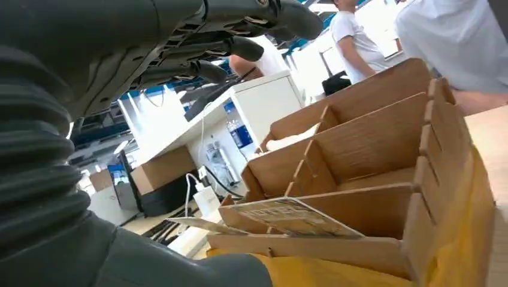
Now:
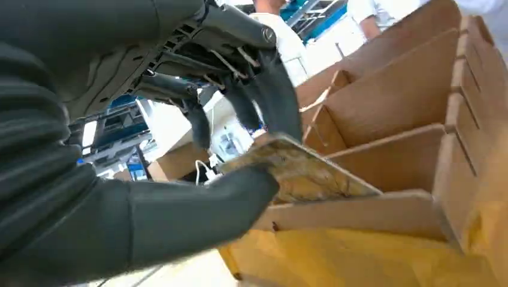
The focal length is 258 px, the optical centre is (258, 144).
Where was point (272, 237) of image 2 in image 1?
[268, 259]
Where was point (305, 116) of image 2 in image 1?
[297, 146]
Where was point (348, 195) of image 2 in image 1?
[337, 234]
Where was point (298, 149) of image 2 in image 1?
[302, 206]
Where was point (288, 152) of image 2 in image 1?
[293, 206]
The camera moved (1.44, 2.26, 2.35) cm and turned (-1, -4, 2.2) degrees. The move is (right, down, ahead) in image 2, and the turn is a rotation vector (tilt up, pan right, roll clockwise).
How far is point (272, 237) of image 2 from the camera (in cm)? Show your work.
In image 1: (268, 259)
Lens distortion: small
Without the rotation = (268, 259) rotated by (1, 4, -2.2) degrees = (290, 253)
Parallax in x = 290 - 272 = 18 px
Pixels from centre = 290 - 258 = 32 px
Depth = (focal length · move right - pixels from centre · move ahead) / parallax = (258 · 1.44 - 32 · 2.35) / 18 = (371.52 - 75.2) / 18 = 296.32 / 18 = 16.5 cm
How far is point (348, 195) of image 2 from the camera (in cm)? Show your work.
In image 1: (337, 234)
Lens distortion: small
Without the rotation = (337, 234) rotated by (1, 4, -2.2) degrees = (360, 228)
Parallax in y = 228 - 195 = 33 px
Pixels from centre = 228 - 144 = 84 px
Depth = (focal length · move down - pixels from centre · move ahead) / parallax = (258 · 2.26 - 84 · 2.35) / 33 = (583.08 - 197.4) / 33 = 385.68 / 33 = 11.7 cm
